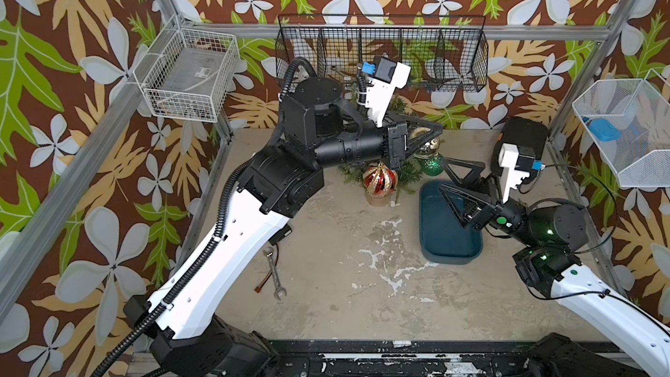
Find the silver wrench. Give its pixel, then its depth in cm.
(268, 251), 93.6 cm
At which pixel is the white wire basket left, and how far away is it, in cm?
(189, 74), 87.4 cm
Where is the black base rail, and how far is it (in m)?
(409, 366), 0.774 m
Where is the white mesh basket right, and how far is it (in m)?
(660, 142), 0.801 m
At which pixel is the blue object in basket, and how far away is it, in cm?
(603, 128), 88.0 cm
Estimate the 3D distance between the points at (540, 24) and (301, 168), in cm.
86.7
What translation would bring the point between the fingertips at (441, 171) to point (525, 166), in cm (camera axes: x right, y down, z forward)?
11.8, -0.8, -5.3
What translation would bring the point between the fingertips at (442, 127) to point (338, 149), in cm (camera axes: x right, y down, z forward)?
-15.0, 3.6, -5.5
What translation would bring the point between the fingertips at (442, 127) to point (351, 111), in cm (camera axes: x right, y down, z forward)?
-12.9, -0.6, -11.2
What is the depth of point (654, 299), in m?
0.822
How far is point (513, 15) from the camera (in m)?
0.939
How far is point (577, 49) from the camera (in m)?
1.018
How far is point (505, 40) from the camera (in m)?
0.996
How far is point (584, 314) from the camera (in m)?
0.519
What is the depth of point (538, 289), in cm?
57.9
